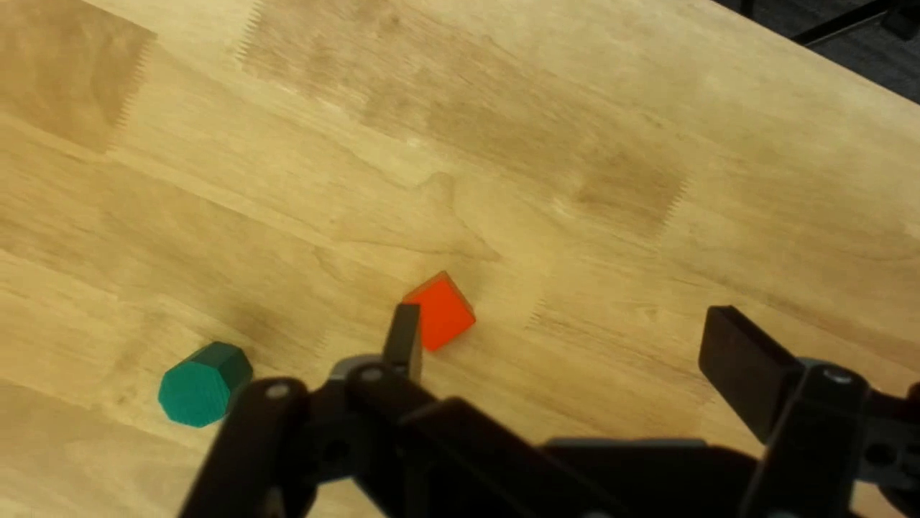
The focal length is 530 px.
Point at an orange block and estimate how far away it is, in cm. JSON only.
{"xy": [448, 317], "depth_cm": 29.9}
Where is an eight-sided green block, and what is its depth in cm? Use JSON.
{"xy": [199, 385], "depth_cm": 28.9}
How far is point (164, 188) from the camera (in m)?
0.310
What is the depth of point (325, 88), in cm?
30.5
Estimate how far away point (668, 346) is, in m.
0.337
